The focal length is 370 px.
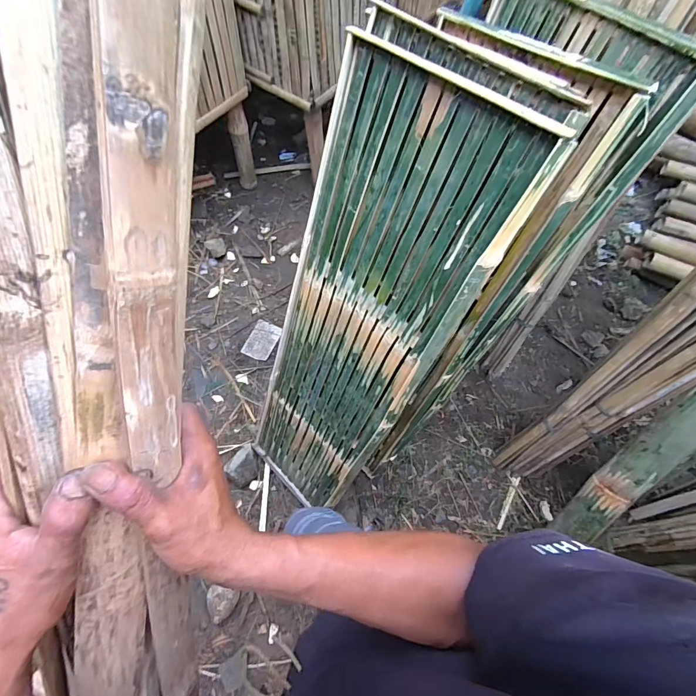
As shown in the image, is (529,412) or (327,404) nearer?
(327,404)

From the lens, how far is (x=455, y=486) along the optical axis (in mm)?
1384

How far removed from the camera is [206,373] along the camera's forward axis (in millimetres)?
1579

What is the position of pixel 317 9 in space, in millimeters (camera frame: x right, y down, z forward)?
(-111, -1224, 1331)

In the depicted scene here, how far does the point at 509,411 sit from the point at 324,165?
125.6cm

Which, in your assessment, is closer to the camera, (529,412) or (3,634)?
(3,634)

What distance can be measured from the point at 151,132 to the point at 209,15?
5.352 ft

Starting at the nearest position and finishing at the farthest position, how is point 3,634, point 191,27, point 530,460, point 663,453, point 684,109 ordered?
point 191,27
point 3,634
point 684,109
point 663,453
point 530,460

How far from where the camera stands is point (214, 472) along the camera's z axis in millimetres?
271

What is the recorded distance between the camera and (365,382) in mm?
881

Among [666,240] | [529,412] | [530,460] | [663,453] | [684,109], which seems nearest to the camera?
[684,109]

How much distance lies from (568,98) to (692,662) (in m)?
0.61

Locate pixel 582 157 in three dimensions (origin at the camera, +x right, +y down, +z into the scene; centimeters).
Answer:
(38.4, -31.2, 60.4)

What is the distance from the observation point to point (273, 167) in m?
2.31

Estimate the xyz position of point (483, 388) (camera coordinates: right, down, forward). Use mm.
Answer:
(569, 172, 1551)

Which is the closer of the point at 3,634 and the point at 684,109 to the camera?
the point at 3,634

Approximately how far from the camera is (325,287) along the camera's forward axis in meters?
0.84

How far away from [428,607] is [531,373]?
1525mm

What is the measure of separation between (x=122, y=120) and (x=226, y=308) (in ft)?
5.45

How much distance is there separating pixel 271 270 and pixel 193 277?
38.3cm

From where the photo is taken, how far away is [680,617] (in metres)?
0.16

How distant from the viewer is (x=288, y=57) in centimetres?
149.9

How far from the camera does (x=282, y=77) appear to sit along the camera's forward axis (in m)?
1.58
